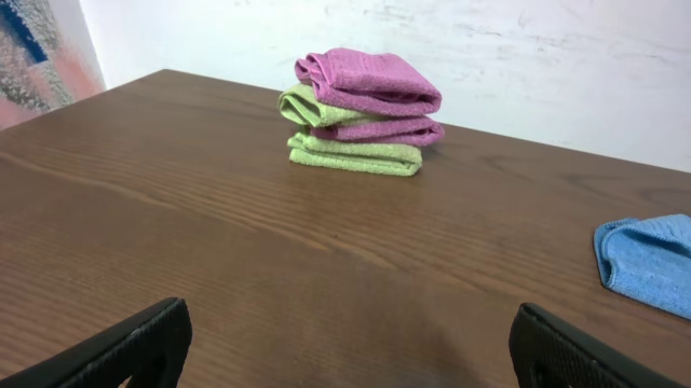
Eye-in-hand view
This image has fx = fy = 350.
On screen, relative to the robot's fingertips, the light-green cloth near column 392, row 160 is higher.
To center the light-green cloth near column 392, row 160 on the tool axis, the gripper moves 0.05m to the right and 0.08m down.
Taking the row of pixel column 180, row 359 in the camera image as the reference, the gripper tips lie above it.
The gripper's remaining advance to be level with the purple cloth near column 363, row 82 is 0.31m.
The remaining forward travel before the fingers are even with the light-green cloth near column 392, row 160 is 0.33m.
